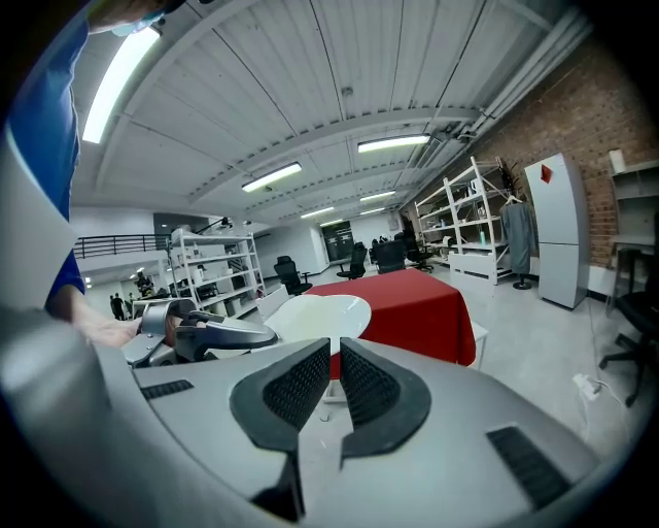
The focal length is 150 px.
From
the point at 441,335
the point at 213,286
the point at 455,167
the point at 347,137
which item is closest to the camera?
the point at 441,335

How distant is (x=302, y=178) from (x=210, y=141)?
2337 mm

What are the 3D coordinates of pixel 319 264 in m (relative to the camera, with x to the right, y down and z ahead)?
(-0.457, 0.059, 5.618)

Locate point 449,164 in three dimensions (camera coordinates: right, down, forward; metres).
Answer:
(2.989, -2.512, 3.006)

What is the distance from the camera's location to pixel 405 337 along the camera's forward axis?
55.3 centimetres

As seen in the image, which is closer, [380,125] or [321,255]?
[380,125]

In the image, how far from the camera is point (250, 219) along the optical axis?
15.652ft

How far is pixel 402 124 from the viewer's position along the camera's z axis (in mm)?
2067

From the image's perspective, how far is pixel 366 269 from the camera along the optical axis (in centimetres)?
393.7

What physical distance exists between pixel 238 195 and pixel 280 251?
2611mm

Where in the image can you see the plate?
(314, 315)

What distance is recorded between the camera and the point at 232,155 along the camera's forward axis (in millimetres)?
2045

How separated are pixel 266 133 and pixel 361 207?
415.8 centimetres

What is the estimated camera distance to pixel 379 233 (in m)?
5.621

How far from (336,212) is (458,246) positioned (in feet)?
13.387

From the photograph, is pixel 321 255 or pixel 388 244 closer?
pixel 388 244

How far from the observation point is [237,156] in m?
2.124

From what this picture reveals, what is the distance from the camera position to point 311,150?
8.363 ft
